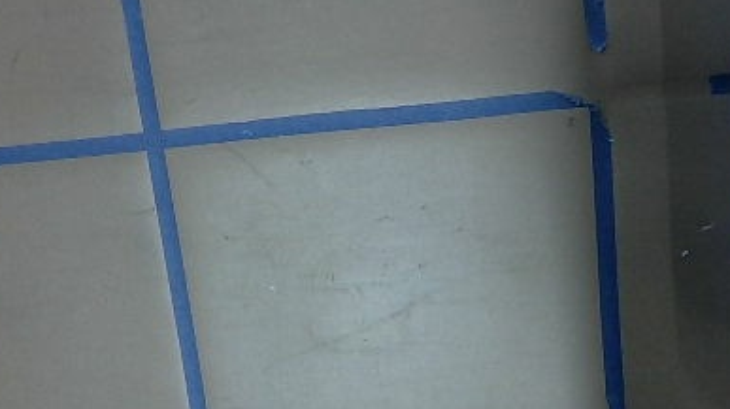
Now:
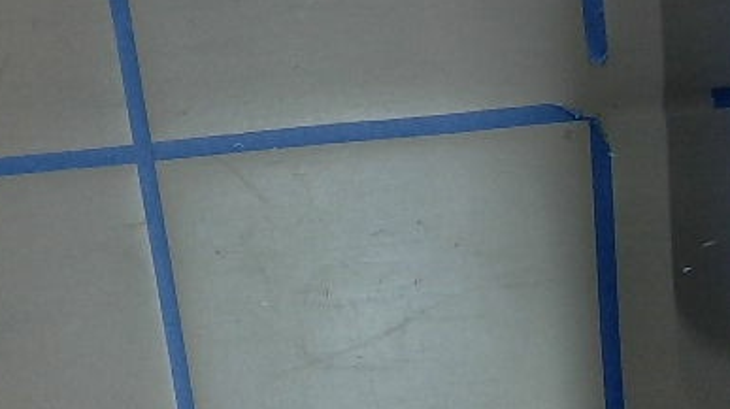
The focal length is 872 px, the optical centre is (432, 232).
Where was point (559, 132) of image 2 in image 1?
[560, 119]
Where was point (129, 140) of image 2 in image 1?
[139, 128]
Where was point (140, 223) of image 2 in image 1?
[150, 209]
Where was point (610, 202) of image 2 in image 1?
[610, 187]
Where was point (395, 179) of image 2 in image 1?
[399, 166]
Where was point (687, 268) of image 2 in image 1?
[686, 252]
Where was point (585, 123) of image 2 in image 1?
[585, 110]
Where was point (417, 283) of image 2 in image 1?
[422, 268]
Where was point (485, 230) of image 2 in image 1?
[488, 215]
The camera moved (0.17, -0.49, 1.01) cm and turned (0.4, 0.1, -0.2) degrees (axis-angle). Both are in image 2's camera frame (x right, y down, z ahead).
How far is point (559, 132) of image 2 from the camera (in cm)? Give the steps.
Same point in image 1: (560, 119)
Lens distortion: small
Without the rotation = (560, 119) rotated by (-0.4, -0.1, 0.2) degrees = (559, 126)
Shift in y = 126 − 132 = -6 px, too small to triangulate
Depth ≈ 44.8 cm
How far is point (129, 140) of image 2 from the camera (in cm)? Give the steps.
Same point in image 1: (139, 128)
Lens distortion: small
Without the rotation = (139, 128) rotated by (-0.4, -0.1, 0.2) degrees = (138, 133)
Shift in x = 138 − 129 = 9 px, too small to triangulate
Depth ≈ 47.0 cm
